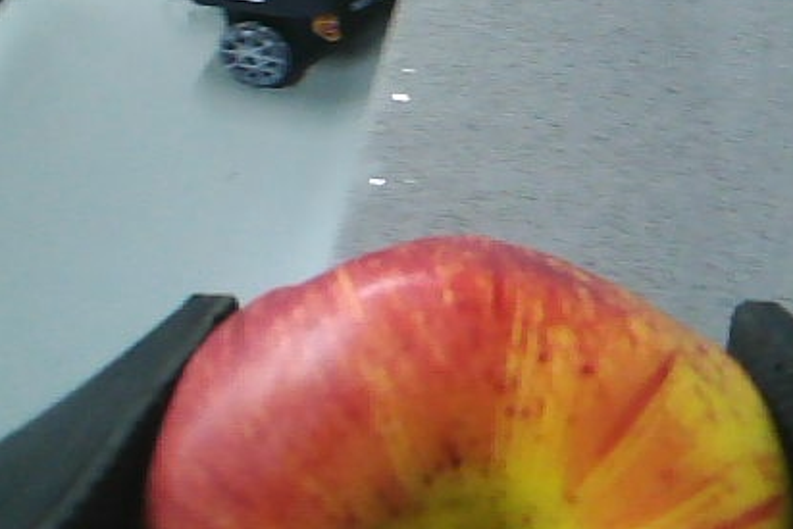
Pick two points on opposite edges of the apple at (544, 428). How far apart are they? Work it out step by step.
True span ≈ 5.9 cm
Edge pixels: (162, 428), (772, 428)
Apparent span = 772 - 162 = 610 px
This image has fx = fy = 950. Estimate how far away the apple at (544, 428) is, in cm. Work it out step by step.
Depth = focal length × true span / apparent span = 950 × 5.9 / 610 = 9.2 cm
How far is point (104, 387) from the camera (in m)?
0.095
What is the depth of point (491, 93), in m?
0.698
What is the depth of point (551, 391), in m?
0.089
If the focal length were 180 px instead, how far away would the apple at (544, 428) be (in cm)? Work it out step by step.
Depth = focal length × true span / apparent span = 180 × 5.9 / 610 = 1.7 cm
